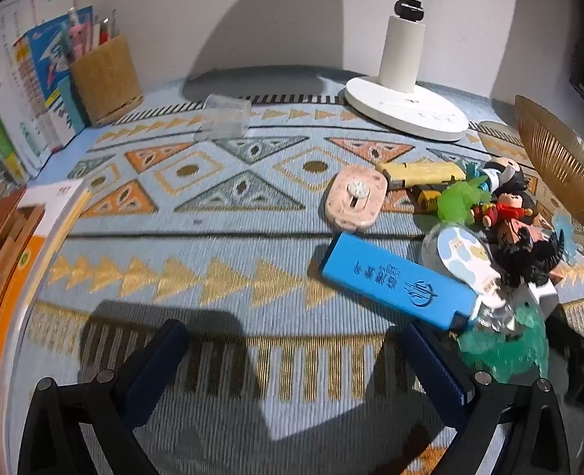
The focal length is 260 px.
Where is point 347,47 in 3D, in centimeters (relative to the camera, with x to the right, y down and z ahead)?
(7.9, -27.7, 29.1)

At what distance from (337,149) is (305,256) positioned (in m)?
0.11

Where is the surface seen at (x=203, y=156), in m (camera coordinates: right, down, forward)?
(-0.074, -0.069, 0.198)

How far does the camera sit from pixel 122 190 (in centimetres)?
17.6

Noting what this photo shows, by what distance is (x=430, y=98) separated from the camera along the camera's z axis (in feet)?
0.86

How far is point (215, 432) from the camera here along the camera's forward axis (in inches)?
3.23

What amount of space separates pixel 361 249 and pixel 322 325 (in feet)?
0.14

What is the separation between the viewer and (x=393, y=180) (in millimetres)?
162

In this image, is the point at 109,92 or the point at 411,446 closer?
the point at 411,446

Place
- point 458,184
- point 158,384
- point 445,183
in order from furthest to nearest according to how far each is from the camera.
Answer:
point 445,183
point 458,184
point 158,384

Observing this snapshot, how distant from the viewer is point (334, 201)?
0.493 ft

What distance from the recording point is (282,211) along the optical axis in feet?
0.52

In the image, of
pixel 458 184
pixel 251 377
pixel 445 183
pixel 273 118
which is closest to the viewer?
pixel 251 377

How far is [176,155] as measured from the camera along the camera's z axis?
201 millimetres

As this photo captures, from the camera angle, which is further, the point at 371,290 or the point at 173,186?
the point at 173,186

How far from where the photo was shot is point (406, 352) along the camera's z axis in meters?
0.10

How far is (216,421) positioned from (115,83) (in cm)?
39.7

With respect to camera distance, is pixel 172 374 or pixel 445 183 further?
pixel 445 183

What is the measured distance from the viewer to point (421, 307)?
0.11 metres

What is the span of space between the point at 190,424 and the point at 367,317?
0.320 feet

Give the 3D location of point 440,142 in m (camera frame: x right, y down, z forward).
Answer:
(0.155, -0.101, 0.222)

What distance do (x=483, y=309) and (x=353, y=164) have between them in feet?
0.46

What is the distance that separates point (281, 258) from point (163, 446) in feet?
0.38
